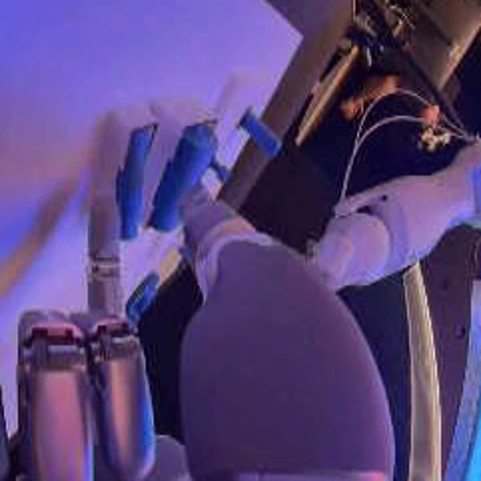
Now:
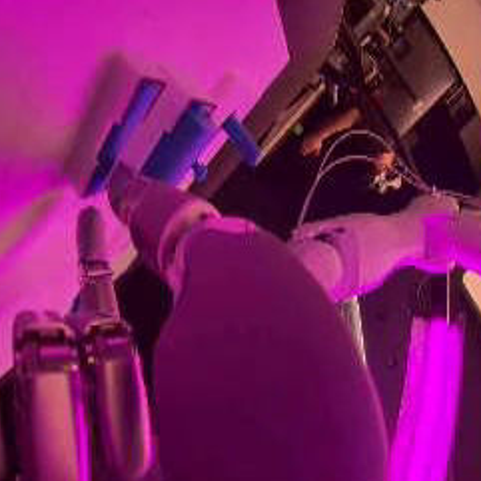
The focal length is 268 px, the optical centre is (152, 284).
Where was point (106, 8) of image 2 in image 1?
[93, 79]
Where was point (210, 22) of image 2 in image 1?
[198, 46]
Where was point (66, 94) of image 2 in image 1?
[77, 153]
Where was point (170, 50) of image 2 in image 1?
[164, 84]
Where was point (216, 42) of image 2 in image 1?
[210, 59]
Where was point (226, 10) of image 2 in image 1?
[211, 29]
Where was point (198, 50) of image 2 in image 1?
[193, 73]
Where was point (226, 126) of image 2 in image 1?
[244, 125]
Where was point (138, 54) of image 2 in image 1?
[130, 105]
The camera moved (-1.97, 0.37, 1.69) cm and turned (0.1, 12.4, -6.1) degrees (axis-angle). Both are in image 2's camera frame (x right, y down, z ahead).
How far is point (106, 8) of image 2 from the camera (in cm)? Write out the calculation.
Same point in image 1: (93, 79)
Lens distortion: too large to triangulate
Estimated depth ≈ 6.5 cm
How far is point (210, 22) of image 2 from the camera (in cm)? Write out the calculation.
Same point in image 1: (198, 46)
Lens distortion: too large to triangulate
Estimated depth ≈ 10.5 cm
